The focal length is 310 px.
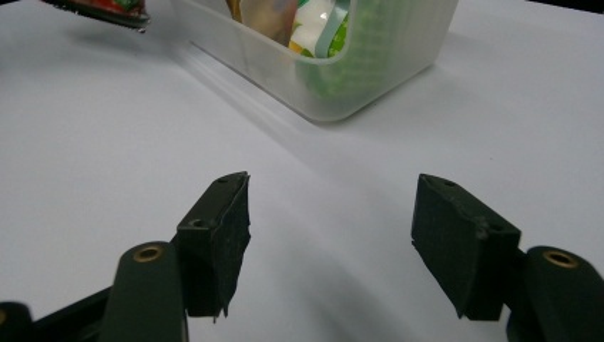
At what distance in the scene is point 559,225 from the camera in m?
0.146

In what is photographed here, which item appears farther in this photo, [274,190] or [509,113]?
[509,113]

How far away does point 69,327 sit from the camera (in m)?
0.059

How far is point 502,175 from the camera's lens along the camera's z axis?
6.66 inches

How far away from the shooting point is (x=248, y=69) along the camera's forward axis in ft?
0.759

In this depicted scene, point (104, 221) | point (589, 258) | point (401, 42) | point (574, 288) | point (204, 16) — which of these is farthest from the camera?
point (204, 16)

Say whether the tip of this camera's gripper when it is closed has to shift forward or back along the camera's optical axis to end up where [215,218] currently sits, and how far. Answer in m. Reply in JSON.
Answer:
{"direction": "back", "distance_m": 0.042}

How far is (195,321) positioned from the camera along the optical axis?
129 millimetres

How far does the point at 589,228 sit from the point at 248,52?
0.215 metres

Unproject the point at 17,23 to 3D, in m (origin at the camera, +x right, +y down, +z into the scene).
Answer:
(-0.364, -0.189, 0.396)

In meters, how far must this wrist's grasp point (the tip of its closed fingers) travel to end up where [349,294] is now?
0.051

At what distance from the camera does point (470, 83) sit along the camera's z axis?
230mm

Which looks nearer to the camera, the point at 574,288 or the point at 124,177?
the point at 574,288

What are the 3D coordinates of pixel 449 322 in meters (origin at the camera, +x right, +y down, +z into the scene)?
(0.058, 0.060, 0.121)

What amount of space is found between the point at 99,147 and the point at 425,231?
219 mm

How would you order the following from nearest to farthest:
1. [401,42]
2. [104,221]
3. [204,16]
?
[104,221] → [401,42] → [204,16]

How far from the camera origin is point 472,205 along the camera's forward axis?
0.250ft

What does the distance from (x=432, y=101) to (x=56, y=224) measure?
9.70 inches

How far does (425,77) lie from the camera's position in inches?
9.38

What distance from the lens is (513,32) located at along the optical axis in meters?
0.279

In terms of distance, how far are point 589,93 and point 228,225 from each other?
10.37 inches

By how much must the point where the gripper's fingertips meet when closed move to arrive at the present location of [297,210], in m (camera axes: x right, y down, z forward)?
(-0.011, 0.014, 0.050)

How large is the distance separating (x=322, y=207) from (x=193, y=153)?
0.095 meters

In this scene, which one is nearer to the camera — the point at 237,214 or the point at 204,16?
the point at 237,214

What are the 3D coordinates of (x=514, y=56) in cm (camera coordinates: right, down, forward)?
(17.4, -9.4, 25.1)

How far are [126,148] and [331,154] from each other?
5.50 inches

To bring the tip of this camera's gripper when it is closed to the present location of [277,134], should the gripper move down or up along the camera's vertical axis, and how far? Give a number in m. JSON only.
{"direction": "up", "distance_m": 0.031}
